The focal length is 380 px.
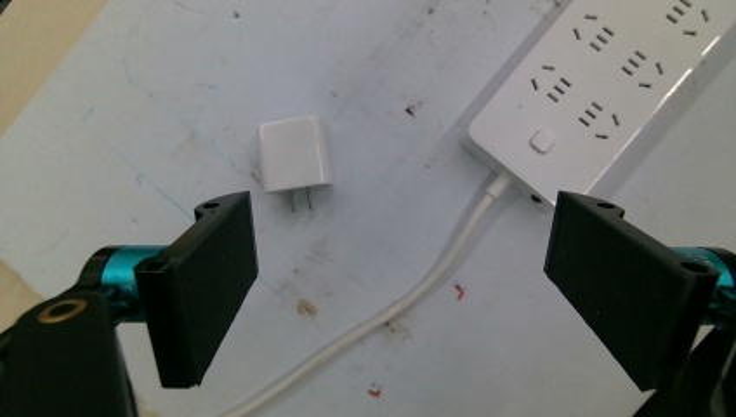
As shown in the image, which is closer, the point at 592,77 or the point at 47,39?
the point at 592,77

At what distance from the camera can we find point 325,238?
0.278m

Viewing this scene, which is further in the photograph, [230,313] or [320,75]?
[320,75]

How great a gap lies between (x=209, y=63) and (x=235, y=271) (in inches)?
9.91

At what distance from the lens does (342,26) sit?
28.6 cm

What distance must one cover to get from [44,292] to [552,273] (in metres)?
0.359

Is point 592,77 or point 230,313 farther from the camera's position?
point 592,77

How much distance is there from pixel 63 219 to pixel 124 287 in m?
0.290

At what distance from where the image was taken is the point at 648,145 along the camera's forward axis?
0.872 ft

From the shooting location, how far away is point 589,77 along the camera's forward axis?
0.245 metres

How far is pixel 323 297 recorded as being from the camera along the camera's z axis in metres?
0.275

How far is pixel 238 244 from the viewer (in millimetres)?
98

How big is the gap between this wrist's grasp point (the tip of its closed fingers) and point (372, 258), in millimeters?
164

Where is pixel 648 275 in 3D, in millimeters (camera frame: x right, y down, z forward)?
(54, 13, 72)

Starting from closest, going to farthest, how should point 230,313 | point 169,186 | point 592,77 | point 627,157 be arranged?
point 230,313 < point 592,77 < point 627,157 < point 169,186

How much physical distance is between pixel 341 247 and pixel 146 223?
5.99 inches

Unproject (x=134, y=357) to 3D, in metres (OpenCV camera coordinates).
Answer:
(-0.177, 0.112, 0.282)

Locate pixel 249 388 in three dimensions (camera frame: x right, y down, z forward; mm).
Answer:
(-88, 132, 276)

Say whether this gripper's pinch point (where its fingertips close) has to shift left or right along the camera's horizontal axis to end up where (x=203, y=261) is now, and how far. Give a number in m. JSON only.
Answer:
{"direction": "left", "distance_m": 0.044}

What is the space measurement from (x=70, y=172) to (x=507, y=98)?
1.093 feet

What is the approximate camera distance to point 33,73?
0.302 meters

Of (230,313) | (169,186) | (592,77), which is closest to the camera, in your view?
(230,313)

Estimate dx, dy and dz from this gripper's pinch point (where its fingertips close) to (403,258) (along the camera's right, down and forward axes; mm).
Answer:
(16, 28, 159)

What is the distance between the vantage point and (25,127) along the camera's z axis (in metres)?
0.300

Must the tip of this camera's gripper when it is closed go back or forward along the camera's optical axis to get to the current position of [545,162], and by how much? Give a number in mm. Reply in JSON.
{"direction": "forward", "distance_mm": 126}

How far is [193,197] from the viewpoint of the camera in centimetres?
28.7

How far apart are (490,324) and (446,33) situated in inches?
8.46
